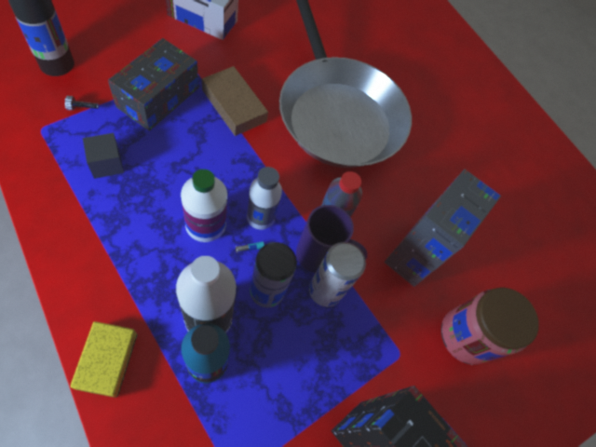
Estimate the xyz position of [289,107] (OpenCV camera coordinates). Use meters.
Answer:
(-0.016, -0.211, 0.851)

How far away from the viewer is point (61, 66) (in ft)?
2.656

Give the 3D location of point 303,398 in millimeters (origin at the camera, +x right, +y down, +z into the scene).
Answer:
(7, 244, 653)

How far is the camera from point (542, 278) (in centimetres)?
79.6

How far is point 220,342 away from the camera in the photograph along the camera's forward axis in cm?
53.8

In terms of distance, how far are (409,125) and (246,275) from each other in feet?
1.301

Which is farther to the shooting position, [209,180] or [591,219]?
[591,219]

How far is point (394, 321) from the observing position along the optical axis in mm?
723

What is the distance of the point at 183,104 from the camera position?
837mm

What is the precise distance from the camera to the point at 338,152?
0.840 m

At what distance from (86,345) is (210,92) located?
46.4 cm

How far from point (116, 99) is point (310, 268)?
43.5 centimetres

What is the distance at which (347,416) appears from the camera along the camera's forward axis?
2.080ft

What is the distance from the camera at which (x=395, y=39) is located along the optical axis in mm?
993

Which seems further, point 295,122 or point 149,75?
point 295,122

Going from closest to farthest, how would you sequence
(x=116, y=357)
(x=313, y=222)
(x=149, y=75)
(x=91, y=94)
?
1. (x=116, y=357)
2. (x=313, y=222)
3. (x=149, y=75)
4. (x=91, y=94)

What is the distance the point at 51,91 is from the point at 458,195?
0.697 metres

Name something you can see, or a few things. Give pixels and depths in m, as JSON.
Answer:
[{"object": "box", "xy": [155, 84], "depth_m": 0.761}, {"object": "cube", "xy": [102, 155], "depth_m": 0.714}, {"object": "pan", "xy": [343, 107], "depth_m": 0.886}]
